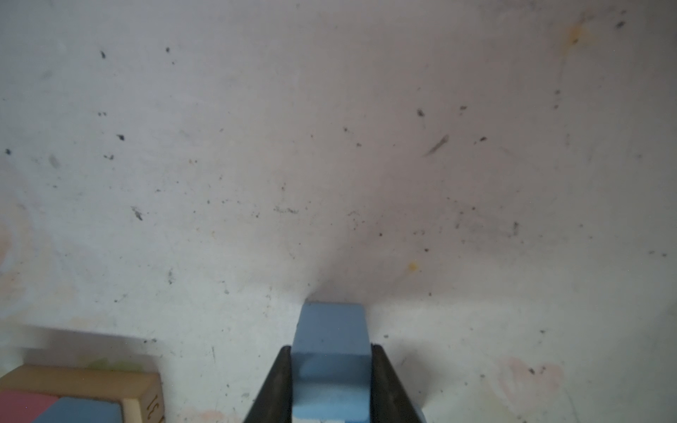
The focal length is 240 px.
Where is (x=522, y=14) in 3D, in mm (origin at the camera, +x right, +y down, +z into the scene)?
(70, -72, 87)

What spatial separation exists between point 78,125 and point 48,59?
0.024 m

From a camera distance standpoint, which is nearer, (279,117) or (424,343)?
(279,117)

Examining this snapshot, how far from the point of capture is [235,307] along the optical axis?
11.6 cm

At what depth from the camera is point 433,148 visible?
9.8 cm

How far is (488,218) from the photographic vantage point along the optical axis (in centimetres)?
10.4

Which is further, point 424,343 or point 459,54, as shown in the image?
point 424,343

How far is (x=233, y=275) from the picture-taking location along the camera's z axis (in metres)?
0.113

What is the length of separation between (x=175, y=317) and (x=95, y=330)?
4.4 centimetres

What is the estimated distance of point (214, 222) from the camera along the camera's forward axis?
10.7cm

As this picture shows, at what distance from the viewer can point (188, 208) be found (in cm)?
10.6

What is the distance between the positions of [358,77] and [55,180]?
138mm

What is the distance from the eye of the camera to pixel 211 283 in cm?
11.4

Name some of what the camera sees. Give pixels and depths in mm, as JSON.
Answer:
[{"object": "light blue cube", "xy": [329, 326], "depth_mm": 98}]

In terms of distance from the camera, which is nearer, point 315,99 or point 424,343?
point 315,99

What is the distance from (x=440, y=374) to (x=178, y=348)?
0.444ft

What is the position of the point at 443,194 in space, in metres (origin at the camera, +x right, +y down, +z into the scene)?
(0.048, -0.012, 0.102)

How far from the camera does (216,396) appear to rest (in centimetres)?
12.8
